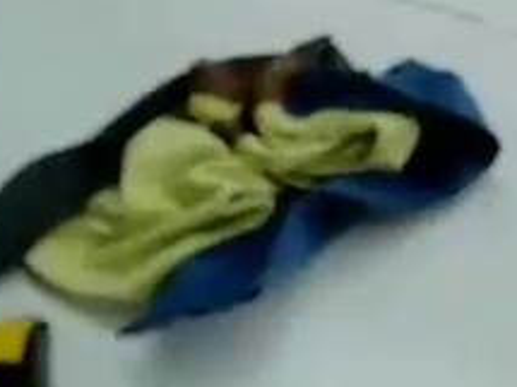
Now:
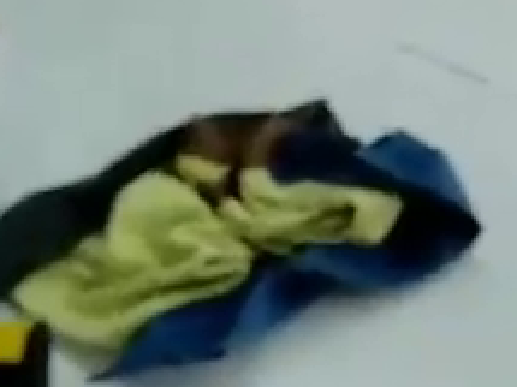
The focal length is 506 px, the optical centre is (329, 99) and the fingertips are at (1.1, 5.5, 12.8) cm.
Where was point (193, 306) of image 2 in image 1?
[221, 246]
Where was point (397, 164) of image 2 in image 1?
[412, 87]
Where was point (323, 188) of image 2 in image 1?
[343, 114]
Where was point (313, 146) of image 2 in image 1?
[326, 79]
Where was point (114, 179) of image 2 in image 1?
[122, 130]
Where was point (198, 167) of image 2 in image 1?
[211, 105]
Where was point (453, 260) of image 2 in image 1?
[474, 182]
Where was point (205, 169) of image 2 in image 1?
[219, 108]
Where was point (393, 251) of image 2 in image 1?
[414, 177]
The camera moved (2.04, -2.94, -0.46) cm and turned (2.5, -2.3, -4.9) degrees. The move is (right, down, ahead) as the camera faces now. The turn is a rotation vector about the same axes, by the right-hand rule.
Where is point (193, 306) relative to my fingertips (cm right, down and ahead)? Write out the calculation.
Match in image 1: (221, 246)
Lens distortion: too large to triangulate
Depth ≈ 24.1 cm
Right of the camera ≈ -7.1 cm
Down from the camera ≈ 10.8 cm
Offset = (right, down, depth) - fingertips = (-7.1, 10.8, 24.1) - (1.1, 5.5, 12.8) = (-8.2, 5.3, 11.3) cm
Between the fingers? no
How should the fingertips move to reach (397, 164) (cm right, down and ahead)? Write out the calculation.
Match in image 1: (412, 87)
Lens distortion: small
Corrected for the turn = (412, 87) rotated by (-2.5, 2.3, 4.9) degrees = (433, 117)
Disparity in y = 117 - 164 = -47 px
Pixels from centre = 117 - 99 = 18 px
Depth = (focal length * move down - pixels from centre * move ahead) / disparity = (506 * (-2.94) - 18 * (-0.46)) / (-47) = (-1487.64 - (-8.28)) / (-47) = -1479.36 / (-47) = 31.5 cm
Right of the camera = (x - centre x) * depth / focal length = (397 - 329) * 31.5 / 506 = 4.2 cm
Down from the camera = (y - centre y) * depth / focal length = (164 - 99) * 31.5 / 506 = 4.0 cm
Offset = (right, down, depth) - fingertips = (4.2, 4.0, 31.5) - (1.1, 5.5, 12.8) = (3.1, -1.5, 18.7) cm
Between the fingers? no
